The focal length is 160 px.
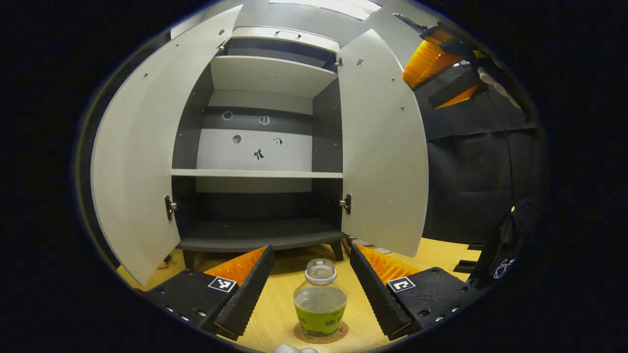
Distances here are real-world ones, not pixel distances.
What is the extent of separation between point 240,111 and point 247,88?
0.431ft

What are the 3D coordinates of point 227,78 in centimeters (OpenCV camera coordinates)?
(-33.6, -44.9, 42.8)

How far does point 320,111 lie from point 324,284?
0.66m

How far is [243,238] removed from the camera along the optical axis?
352 millimetres

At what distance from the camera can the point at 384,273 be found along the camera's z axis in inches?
3.31

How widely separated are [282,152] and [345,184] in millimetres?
323

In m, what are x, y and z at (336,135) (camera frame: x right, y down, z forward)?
(0.078, -0.161, 0.493)

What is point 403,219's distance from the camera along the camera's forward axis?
25.6 cm

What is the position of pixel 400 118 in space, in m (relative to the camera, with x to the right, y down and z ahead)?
(0.175, -0.136, 0.258)

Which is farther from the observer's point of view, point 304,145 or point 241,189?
point 304,145

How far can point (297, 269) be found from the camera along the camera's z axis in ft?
1.29

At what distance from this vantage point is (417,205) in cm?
23.1

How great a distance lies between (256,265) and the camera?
0.326 feet

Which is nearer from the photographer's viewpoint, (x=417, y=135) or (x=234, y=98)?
(x=417, y=135)

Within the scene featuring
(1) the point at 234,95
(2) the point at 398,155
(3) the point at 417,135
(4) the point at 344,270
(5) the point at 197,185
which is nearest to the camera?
(3) the point at 417,135

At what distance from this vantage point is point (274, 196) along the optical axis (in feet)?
1.89

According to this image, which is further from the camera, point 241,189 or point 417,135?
point 241,189

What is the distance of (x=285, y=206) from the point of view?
59.5 centimetres

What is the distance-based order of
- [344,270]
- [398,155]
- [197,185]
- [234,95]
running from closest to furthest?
[398,155] < [344,270] < [197,185] < [234,95]

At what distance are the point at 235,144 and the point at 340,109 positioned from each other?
413 millimetres

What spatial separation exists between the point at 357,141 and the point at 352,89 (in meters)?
0.20

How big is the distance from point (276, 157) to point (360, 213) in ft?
1.35

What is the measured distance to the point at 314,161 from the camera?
0.66m
